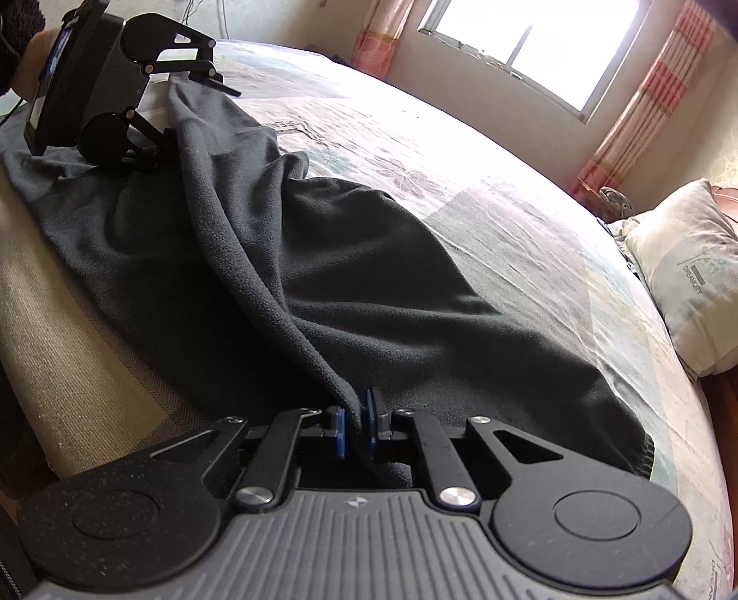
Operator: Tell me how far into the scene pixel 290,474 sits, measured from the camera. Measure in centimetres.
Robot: I'd estimate 6.8 cm.
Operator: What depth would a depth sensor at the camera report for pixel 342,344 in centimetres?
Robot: About 16.5 cm from the camera.
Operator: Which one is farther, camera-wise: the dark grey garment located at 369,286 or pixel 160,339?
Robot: It would be the dark grey garment located at 369,286.
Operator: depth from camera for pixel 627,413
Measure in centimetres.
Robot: Estimated at 19.3 cm.
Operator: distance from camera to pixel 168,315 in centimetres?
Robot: The camera is 15.1 cm from pixel 168,315.
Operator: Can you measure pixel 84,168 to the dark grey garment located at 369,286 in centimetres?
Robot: The distance is about 25.8 cm.
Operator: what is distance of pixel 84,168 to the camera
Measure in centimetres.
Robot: It's roughly 19.8 cm from the lens.
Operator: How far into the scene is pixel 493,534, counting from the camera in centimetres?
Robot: Around 4.8 cm.
